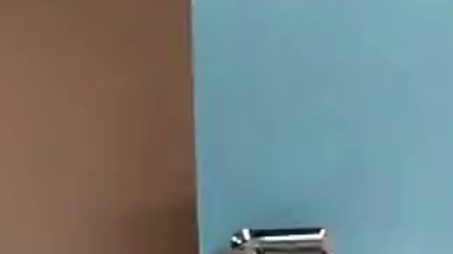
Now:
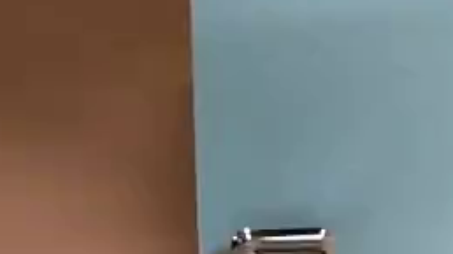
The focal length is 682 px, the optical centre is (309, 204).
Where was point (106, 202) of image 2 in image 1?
out of view
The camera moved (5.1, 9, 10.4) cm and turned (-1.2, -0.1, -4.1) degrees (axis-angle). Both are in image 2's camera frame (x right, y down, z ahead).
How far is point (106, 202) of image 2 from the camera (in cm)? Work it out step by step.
Match in image 1: out of view, so can't triangulate
Depth ≈ 20.4 cm
